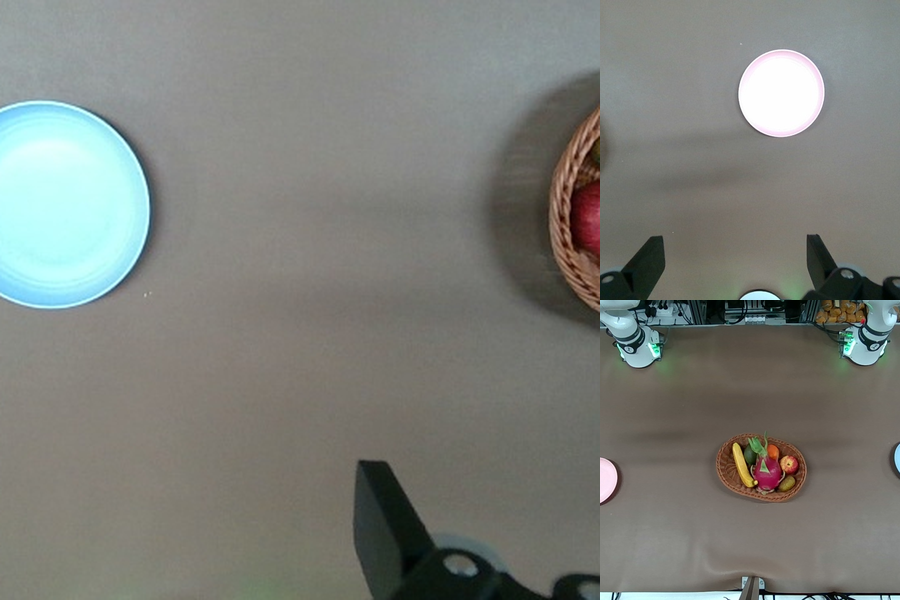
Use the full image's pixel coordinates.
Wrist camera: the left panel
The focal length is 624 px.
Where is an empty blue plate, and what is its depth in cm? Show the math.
Pixel: (46, 203)
Endpoints: (46, 101), (46, 308)
Span in the image = 308 − 101 = 207 px
Real span ≈ 19.9 cm
Depth = focal length × real span ÷ span in the image = 624 × 19.9 ÷ 207 = 60.0 cm
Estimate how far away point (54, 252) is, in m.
0.618
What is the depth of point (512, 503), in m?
0.683
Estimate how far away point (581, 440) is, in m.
0.667
